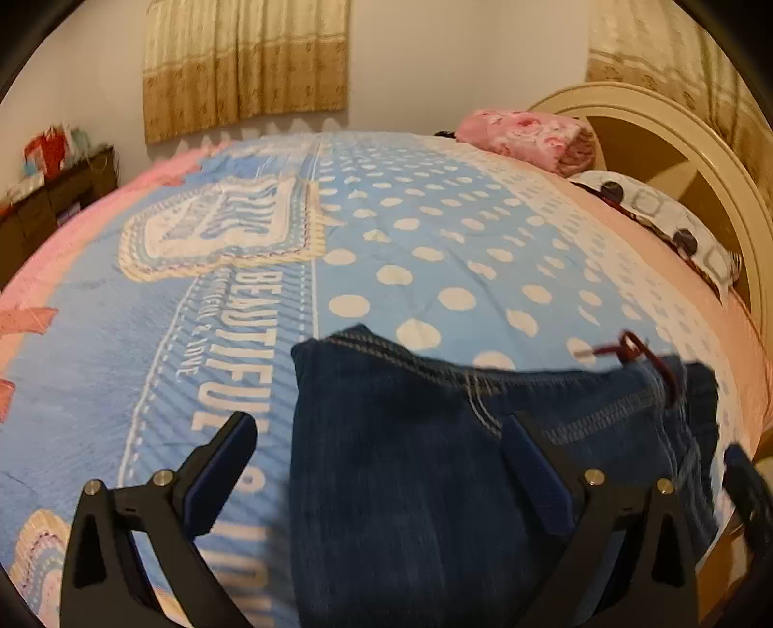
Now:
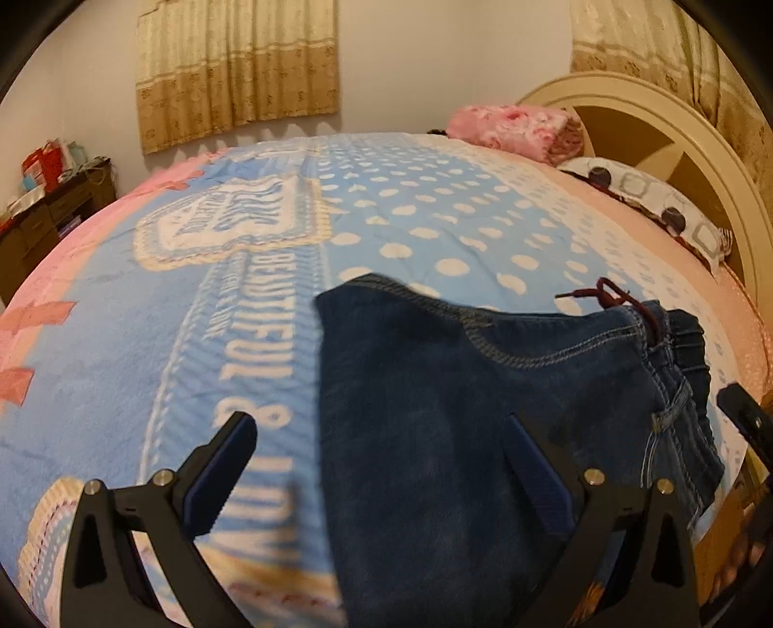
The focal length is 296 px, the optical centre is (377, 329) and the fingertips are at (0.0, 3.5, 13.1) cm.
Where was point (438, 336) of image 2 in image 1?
[437, 409]
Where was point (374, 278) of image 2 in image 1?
[362, 334]
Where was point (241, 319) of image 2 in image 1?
[217, 354]
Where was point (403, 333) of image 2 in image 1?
[394, 409]
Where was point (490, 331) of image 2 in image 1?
[497, 400]
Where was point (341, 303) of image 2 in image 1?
[323, 365]
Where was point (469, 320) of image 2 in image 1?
[475, 387]
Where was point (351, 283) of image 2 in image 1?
[335, 341]
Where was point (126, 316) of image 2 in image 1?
[104, 332]
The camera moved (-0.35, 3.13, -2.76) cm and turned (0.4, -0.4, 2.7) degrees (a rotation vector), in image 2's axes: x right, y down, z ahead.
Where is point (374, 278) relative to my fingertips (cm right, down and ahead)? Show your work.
In image 1: (362, 334)
Lens distortion: small
Corrected for the turn = (362, 334) rotated by (-0.4, 0.4, -2.7) degrees = (364, 337)
Shift in y = 337 − 278 = 59 px
Pixels from centre = 337 − 329 = 8 px
Depth = (focal length × move down − pixels from centre × move ahead) / shift = (296 × 3.13 − 8 × (-2.76)) / 59 = (926.48 − (-22.08)) / 59 = 948.56 / 59 = 16.1 cm
Right of the camera = (x − centre x) × depth / focal length = (374 − 377) × 16.1 / 296 = -0.2 cm
Down from the camera = (y − centre y) × depth / focal length = (278 − 329) × 16.1 / 296 = -2.8 cm
From the fingertips = (right, down, depth) − fingertips = (-0.2, -2.8, 16.1) − (0.0, 3.5, 13.1) = (-0.2, -6.3, 3.0) cm
Would closing now pinch that exact spot? no
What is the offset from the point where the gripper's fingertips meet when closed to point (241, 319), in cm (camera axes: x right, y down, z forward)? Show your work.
In image 1: (217, 354)
Lens distortion: too large to triangulate
Estimated depth ≈ 21.1 cm
Right of the camera ≈ -10.5 cm
Down from the camera ≈ -0.8 cm
From the fingertips = (right, down, depth) − fingertips = (-10.5, -0.8, 21.1) − (0.0, 3.5, 13.1) = (-10.5, -4.3, 8.0) cm
Would closing now pinch that exact spot? no
